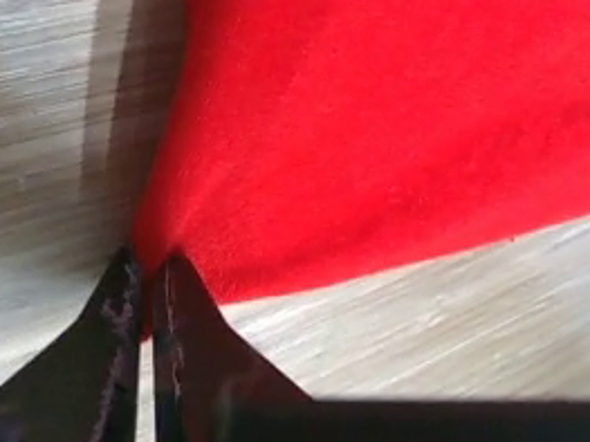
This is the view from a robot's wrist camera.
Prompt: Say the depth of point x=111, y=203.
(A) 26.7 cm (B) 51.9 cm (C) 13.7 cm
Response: (C) 13.7 cm

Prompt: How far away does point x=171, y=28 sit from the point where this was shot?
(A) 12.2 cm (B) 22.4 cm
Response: (A) 12.2 cm

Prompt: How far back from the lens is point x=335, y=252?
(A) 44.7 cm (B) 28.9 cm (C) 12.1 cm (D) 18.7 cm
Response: (D) 18.7 cm

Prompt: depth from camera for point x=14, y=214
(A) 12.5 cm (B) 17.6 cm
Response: (A) 12.5 cm

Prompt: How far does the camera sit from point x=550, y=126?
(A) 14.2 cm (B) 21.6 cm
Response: (B) 21.6 cm

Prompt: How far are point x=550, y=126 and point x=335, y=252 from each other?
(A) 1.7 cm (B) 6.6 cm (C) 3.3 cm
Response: (B) 6.6 cm

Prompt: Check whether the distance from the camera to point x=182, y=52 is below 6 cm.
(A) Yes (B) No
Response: (B) No

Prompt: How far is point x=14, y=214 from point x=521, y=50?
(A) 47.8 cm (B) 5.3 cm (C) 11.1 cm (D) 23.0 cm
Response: (C) 11.1 cm

